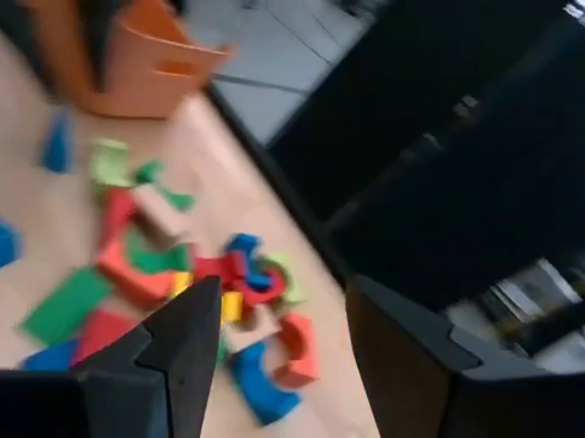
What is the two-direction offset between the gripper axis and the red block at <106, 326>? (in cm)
You'd move 10.7cm left and 10.7cm down.

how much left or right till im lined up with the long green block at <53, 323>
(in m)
It comes to 0.148m left.

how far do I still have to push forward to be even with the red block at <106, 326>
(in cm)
Still 13.0cm.

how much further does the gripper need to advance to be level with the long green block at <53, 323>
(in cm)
Approx. 13.7cm.

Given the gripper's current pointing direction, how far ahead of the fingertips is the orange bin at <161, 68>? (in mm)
About 362mm, forward only.

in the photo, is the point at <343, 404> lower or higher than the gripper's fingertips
The point at <343, 404> is lower in the photo.

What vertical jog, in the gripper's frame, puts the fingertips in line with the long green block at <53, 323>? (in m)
Go 0.109m down.

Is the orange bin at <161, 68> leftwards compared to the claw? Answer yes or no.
Yes

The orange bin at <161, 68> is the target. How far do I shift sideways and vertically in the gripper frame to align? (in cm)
Shift 10.4cm left and 6.1cm up.

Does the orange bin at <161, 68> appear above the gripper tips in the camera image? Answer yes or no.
Yes.

